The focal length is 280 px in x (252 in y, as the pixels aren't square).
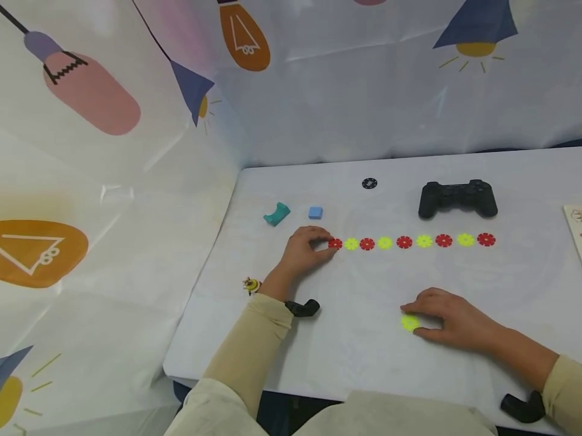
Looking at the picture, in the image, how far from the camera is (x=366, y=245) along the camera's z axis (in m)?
0.593

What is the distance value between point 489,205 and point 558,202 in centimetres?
13.8

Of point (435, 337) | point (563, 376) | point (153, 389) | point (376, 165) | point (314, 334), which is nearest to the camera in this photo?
point (563, 376)

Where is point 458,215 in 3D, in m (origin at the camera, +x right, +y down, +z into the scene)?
(0.362, -0.006, 0.561)

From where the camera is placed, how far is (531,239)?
47.7 cm

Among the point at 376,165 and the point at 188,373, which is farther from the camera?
the point at 376,165

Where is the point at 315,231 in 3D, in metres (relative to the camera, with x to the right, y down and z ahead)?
(0.055, 0.034, 0.615)

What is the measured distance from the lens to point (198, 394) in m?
0.382

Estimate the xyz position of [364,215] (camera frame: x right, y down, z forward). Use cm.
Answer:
(17.5, -0.7, 64.3)

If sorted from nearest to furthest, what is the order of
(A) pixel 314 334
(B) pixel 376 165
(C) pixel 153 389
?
(A) pixel 314 334 → (C) pixel 153 389 → (B) pixel 376 165

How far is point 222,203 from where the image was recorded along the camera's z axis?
76.8 cm

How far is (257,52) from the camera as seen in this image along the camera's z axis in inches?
21.55

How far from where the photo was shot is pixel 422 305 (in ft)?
1.452

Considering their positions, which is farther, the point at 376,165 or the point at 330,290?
the point at 376,165

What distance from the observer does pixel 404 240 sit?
0.570 meters

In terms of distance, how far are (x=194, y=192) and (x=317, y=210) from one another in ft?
0.931

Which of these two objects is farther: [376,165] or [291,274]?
[376,165]

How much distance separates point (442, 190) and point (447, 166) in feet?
0.493

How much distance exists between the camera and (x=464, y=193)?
538 millimetres

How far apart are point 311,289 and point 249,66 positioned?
1.729 ft

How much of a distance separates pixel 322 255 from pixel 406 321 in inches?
8.35

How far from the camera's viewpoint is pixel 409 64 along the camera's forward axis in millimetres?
516

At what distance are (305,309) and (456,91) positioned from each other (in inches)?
22.68
